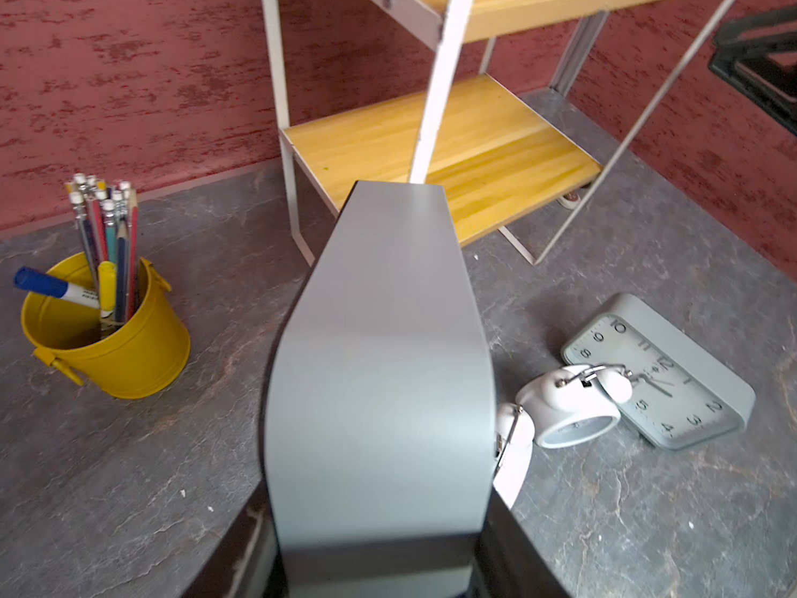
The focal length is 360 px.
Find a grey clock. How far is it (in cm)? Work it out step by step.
Location: (690, 404)
Edges: (628, 420), (691, 340)
Apparent size = √((691 - 628)² + (420 - 340)²) = 102 px
True size ≈ 10.8 cm
Depth = focal length · true size / apparent size = 360 · 10.8 / 102 = 38.1 cm
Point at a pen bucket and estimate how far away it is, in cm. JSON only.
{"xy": [132, 362], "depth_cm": 32.0}
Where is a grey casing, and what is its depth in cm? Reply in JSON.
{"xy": [625, 306], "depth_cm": 37.2}
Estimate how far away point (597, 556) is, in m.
0.34
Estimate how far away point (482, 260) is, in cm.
51.8
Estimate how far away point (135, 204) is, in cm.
28.5
